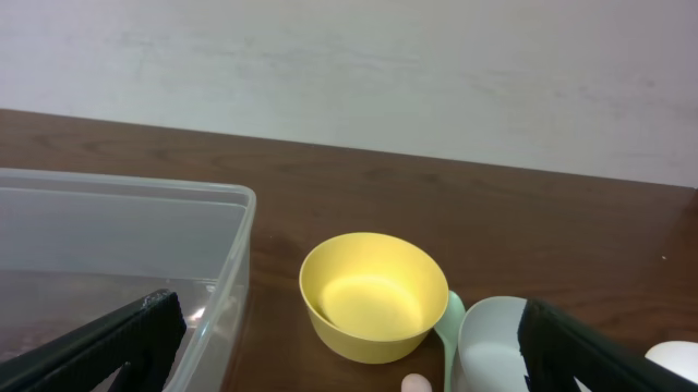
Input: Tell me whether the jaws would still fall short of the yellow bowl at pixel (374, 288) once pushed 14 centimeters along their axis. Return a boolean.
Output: true
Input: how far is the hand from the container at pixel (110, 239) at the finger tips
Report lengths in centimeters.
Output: 27.4 centimeters
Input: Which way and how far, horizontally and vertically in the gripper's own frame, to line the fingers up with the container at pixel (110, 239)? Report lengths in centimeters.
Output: left by 19.5 centimeters, down by 8.2 centimeters
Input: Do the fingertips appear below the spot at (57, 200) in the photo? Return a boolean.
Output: true
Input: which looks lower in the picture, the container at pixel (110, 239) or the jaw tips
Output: the jaw tips
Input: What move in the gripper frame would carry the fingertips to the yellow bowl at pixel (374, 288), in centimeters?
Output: right by 2.6 centimeters, down by 14.8 centimeters, forward by 19.6 centimeters
